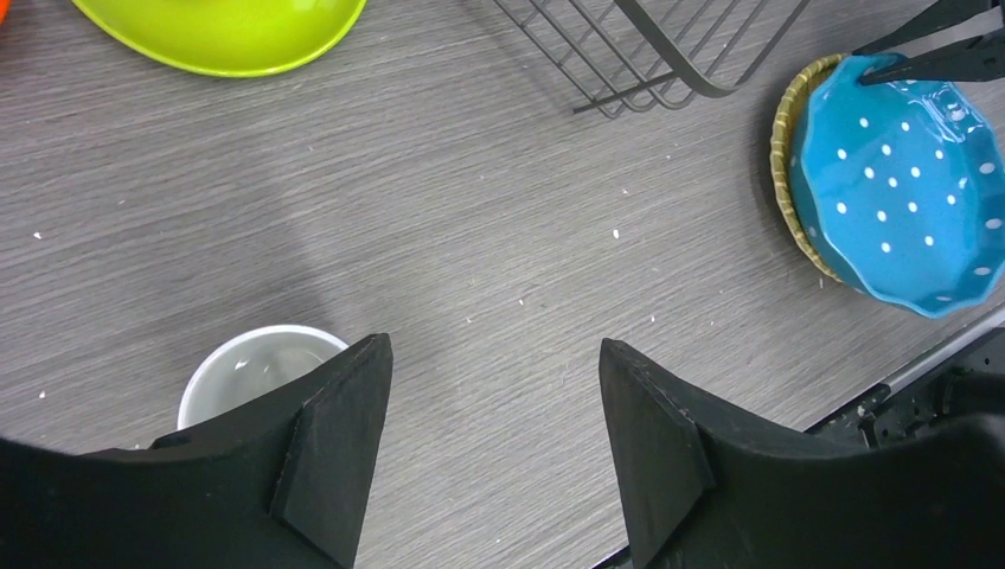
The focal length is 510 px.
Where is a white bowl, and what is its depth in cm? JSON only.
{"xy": [274, 355], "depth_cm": 20.2}
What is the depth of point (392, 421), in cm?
28.2
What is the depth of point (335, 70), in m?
0.282
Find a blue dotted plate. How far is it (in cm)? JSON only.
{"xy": [898, 174], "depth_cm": 38.2}
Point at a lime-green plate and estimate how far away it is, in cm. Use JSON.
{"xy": [224, 38], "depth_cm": 25.9}
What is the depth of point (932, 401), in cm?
41.6
